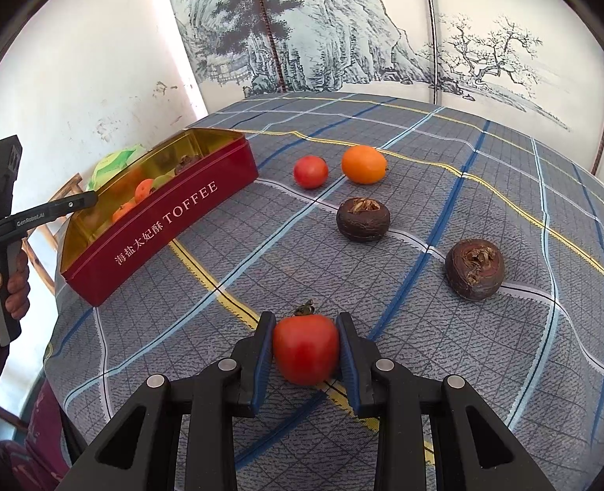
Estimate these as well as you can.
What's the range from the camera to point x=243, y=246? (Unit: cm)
18 cm.

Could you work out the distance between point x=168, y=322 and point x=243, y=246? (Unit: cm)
8 cm.

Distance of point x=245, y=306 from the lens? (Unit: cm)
15 cm.

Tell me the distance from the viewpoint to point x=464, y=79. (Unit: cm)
39 cm.

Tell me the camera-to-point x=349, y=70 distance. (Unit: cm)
56 cm.

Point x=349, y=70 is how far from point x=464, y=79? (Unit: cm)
32 cm.

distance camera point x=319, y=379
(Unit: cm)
10 cm.

